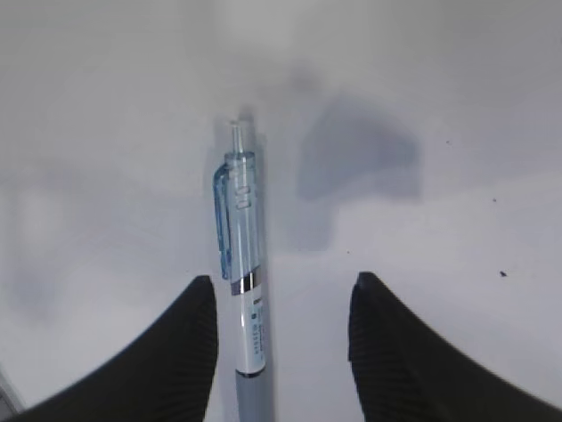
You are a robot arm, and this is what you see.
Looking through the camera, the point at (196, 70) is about 15 centimeters away.
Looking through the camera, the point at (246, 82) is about 15 centimeters away.
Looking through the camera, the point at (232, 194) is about 16 centimeters away.
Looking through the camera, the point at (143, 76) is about 16 centimeters away.
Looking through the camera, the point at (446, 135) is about 15 centimeters away.
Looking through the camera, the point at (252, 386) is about 17 centimeters away.
